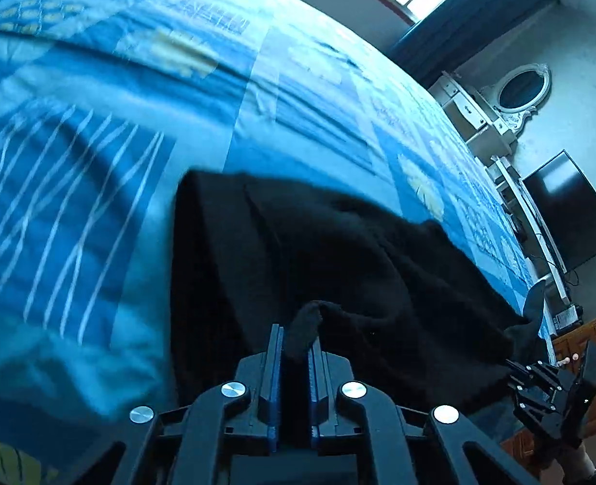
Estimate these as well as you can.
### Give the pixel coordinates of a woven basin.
The camera can't see the woven basin from here.

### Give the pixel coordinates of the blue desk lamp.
I can't tell, because I don't see any blue desk lamp.

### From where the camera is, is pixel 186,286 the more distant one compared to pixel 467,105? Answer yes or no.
No.

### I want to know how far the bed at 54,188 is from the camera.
12.7 cm.

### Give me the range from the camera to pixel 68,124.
14.9 cm.

